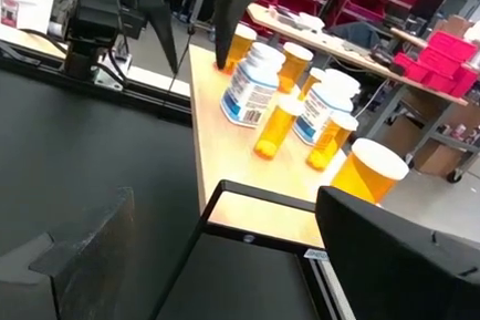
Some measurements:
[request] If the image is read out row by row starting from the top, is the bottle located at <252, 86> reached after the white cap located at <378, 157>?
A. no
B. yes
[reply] A.
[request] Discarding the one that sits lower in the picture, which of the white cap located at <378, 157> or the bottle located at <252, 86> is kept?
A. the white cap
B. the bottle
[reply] B.
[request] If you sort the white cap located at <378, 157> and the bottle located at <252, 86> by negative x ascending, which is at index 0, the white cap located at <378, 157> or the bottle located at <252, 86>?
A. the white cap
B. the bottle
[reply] A.
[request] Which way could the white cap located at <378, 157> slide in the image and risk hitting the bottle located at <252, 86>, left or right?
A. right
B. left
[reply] B.
